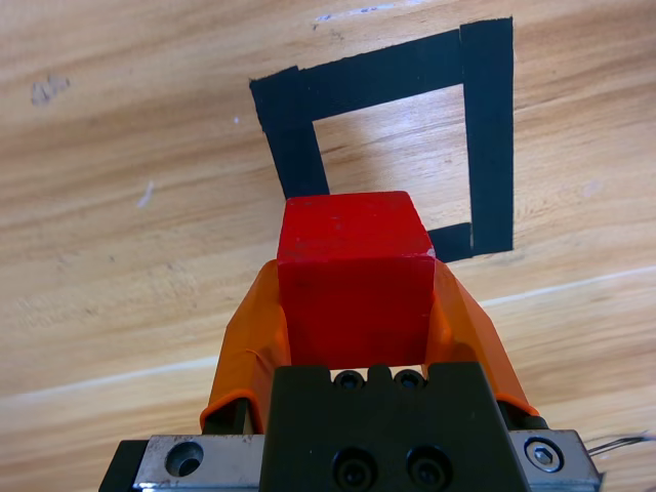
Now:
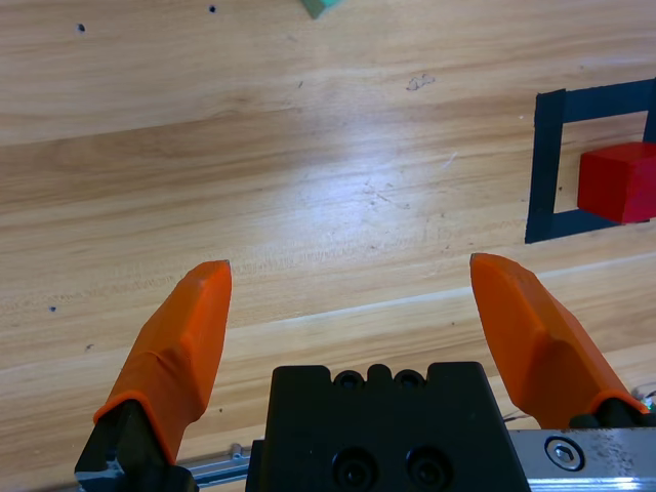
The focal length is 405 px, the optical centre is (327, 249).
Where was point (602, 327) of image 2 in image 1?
hidden
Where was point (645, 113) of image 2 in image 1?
[457, 88]
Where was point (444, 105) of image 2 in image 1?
[101, 118]
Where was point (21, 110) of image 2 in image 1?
out of view
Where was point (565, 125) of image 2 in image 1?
[317, 124]
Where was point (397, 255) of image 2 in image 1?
[127, 319]
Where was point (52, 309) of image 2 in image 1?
out of view
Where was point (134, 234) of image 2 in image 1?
out of view
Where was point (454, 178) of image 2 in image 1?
[165, 218]
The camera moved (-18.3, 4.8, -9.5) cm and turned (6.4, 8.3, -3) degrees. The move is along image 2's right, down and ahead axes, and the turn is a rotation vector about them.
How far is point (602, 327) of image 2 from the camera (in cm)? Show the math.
Match in image 1: hidden, so can't triangulate
Depth by eye ≈ 33.6 cm
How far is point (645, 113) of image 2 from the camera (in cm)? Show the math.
Match in image 1: (457, 88)
Lens distortion: small
With the camera's turn undone = (457, 88) rotated by (-6.4, -8.3, 3) degrees = (398, 148)
Shift in x = 398 − 645 = -247 px
Pixels from centre = 398 − 327 = 71 px
Depth = (focal length × move right − pixels from centre × move ahead) ÷ shift = (405 × (-18.3) − 71 × (-9.5)) ÷ (-247) = (-7411.5 − (-674.5)) ÷ (-247) = -6737 ÷ (-247) = 27.3 cm
